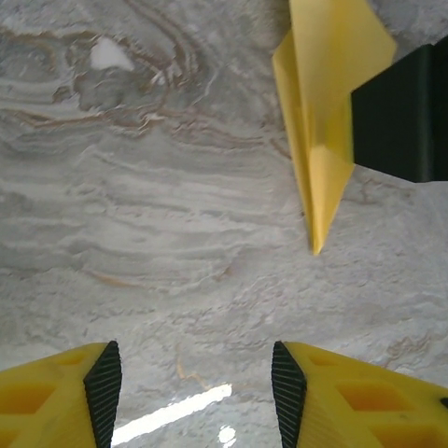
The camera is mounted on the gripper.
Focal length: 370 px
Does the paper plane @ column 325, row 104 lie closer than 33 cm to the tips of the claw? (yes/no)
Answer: yes
